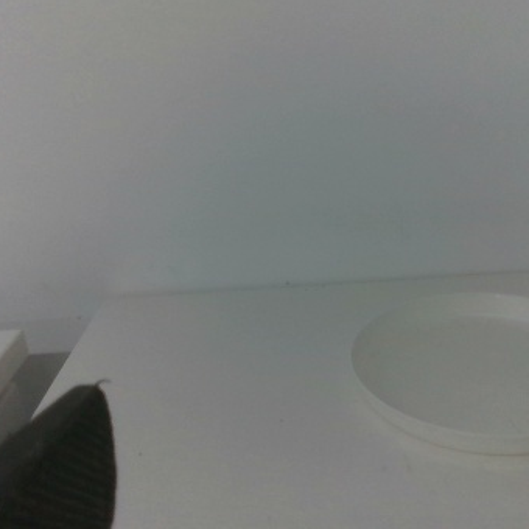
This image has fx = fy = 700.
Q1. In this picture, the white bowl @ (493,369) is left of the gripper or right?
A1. Right.

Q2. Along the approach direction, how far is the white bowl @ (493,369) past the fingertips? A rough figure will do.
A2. ~32 centimeters.

